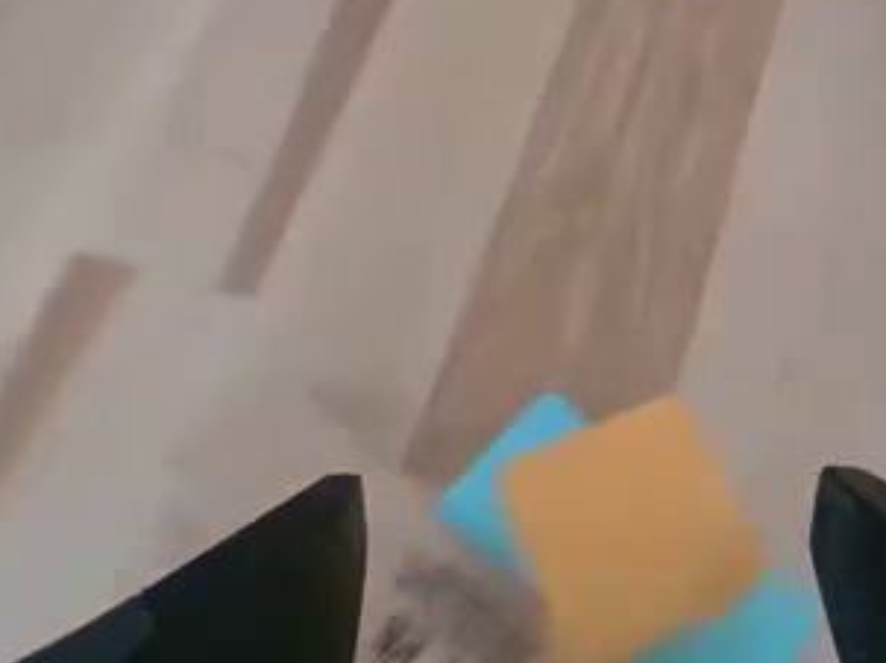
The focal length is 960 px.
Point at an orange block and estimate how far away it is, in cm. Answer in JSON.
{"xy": [638, 535], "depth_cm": 13.2}
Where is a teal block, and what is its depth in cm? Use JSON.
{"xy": [473, 511], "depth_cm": 16.7}
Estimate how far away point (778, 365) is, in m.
0.190
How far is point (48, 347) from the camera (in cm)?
20.4
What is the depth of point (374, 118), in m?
0.223
